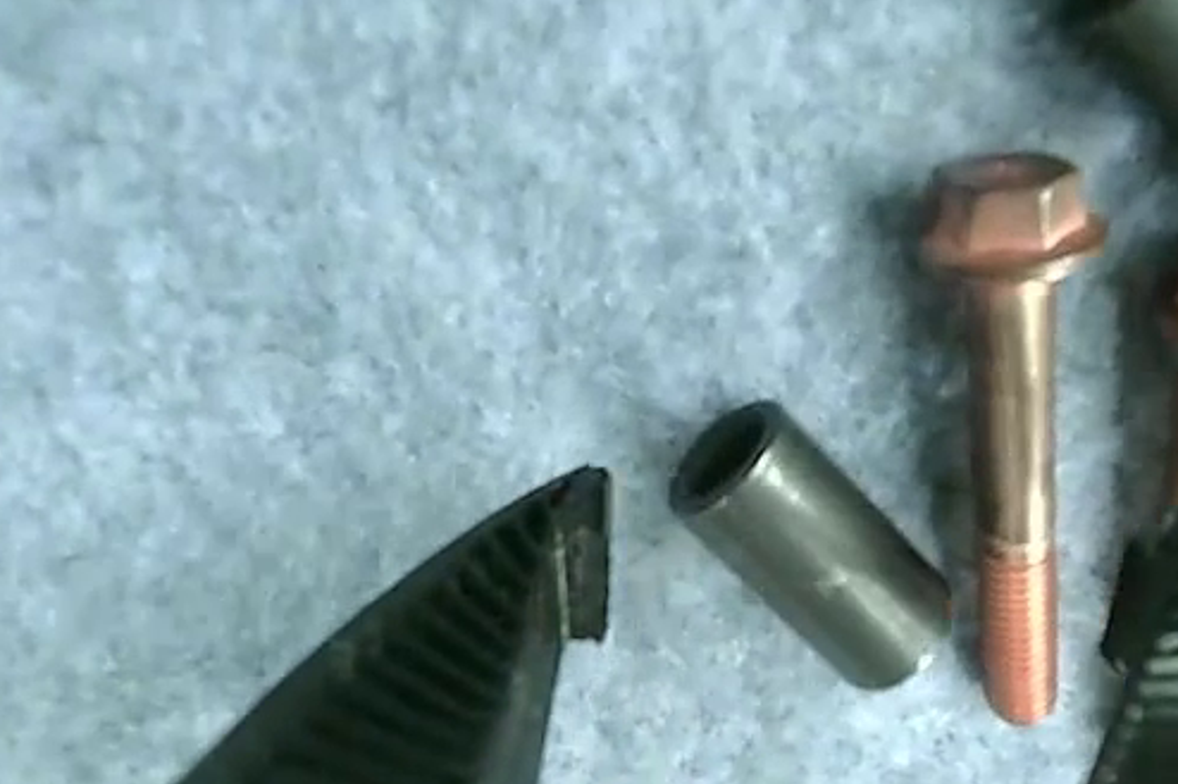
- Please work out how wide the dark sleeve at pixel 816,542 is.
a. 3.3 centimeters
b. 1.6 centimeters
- b. 1.6 centimeters
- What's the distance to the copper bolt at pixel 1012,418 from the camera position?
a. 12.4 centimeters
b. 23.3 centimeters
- a. 12.4 centimeters
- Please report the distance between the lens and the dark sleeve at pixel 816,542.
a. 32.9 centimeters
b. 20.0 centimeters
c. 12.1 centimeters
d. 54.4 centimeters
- c. 12.1 centimeters
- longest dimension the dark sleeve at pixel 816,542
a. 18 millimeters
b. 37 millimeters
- b. 37 millimeters
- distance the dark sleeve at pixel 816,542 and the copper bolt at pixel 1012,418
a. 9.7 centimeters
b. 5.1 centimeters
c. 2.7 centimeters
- c. 2.7 centimeters
